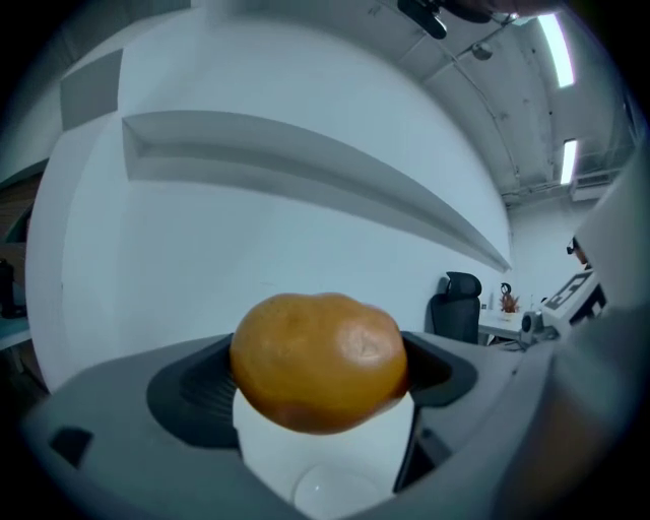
Which has the larger depth value, point (249, 224) or the ledge at pixel (305, 169)? Return JSON.
Answer: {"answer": "ledge at pixel (305, 169)"}
I need the actual distance from the ledge at pixel (305, 169) to point (303, 153), not the on-screen one. [centimeters] Return JSON.
Answer: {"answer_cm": 5.8}
Please report the distance between the lens and point (311, 255). [centimeters] Return JSON.
Answer: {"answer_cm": 50.2}
How far away from the viewer does point (241, 303) sit (centimeters)? Return JSON.
Answer: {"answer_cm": 41.2}
How long would a straight line from point (246, 217) to point (249, 224) be (centimeters)? Return JSON.
Answer: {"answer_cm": 2.4}
How far is it from point (241, 303) over to point (348, 235) (centimeters)? Return JSON.
Answer: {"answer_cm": 42.9}
closer one? point (348, 235) / point (246, 217)
Return JSON.
Answer: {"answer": "point (246, 217)"}
What's the z-distance of point (303, 153) from the camera (centimeters)? Return JSON.
Answer: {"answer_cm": 45.3}
